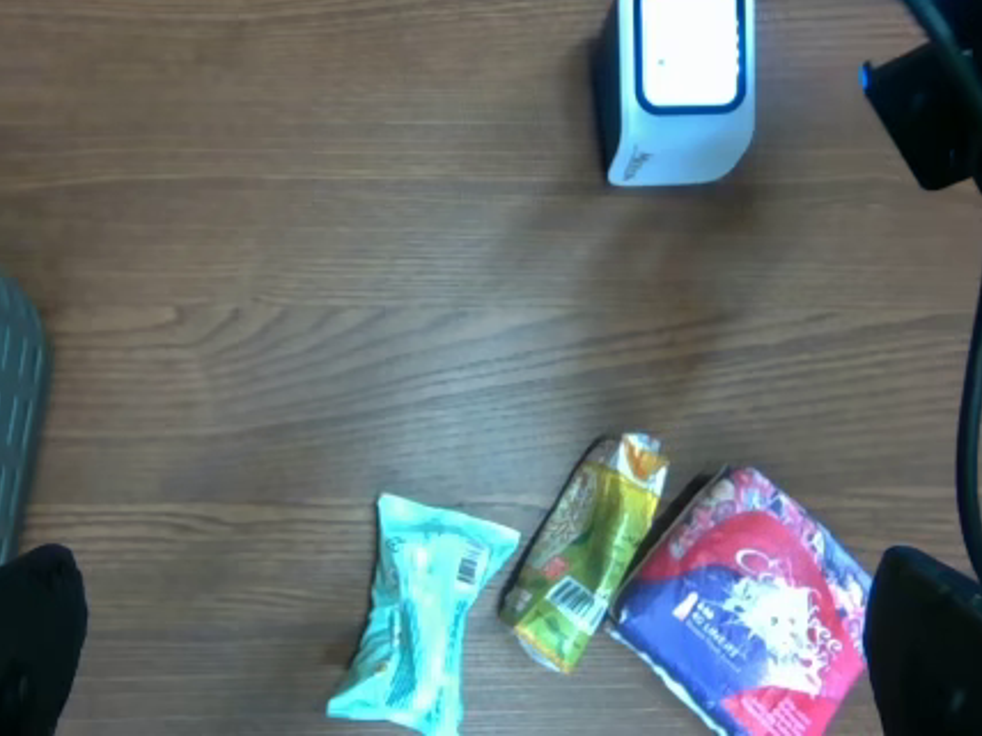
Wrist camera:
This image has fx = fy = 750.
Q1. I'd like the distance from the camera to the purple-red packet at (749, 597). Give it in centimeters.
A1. Roughly 40.7 centimeters.

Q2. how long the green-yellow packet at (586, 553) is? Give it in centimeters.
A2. Roughly 13.6 centimeters.

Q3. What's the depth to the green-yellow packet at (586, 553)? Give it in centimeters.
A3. Roughly 41.8 centimeters.

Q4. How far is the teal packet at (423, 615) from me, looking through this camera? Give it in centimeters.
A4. Roughly 41.6 centimeters.

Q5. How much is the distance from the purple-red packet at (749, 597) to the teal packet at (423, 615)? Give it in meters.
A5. Roughly 0.180 meters.

